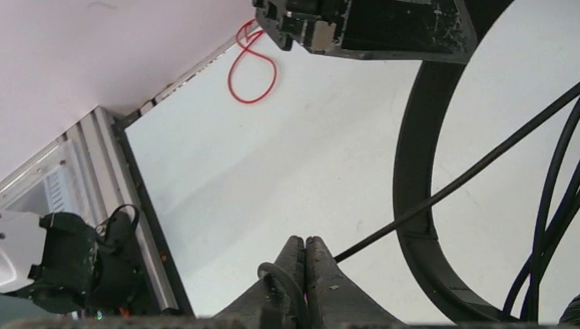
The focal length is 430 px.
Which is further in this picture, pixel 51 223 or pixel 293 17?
pixel 51 223

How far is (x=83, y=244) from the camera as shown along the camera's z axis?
434 mm

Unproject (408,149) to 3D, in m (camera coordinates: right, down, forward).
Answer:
(0.057, -0.007, 0.206)

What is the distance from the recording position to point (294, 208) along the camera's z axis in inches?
18.90

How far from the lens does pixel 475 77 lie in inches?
18.13

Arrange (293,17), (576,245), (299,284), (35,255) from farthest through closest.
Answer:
(35,255) > (576,245) > (293,17) > (299,284)

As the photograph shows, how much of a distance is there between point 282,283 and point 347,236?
351 mm

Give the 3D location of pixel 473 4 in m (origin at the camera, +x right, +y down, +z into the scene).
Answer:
(0.080, -0.069, 0.189)

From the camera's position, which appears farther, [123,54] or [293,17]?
[123,54]

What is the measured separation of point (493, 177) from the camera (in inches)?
16.04

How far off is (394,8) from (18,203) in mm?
693

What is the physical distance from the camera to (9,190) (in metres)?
0.697

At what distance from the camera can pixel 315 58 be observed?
56.3cm

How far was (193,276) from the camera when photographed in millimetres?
493

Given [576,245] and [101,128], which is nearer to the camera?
[576,245]

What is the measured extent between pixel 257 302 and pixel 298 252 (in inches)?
1.50

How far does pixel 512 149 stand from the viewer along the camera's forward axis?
411 millimetres

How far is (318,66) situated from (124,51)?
0.981 ft

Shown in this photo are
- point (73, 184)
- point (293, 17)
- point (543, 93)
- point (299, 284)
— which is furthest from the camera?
point (73, 184)

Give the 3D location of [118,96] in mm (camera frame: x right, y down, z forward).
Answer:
(-272, -106, 704)

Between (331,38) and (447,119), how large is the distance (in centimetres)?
34.4

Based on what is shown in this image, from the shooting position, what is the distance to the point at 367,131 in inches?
19.11

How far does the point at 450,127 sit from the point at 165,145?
0.372m
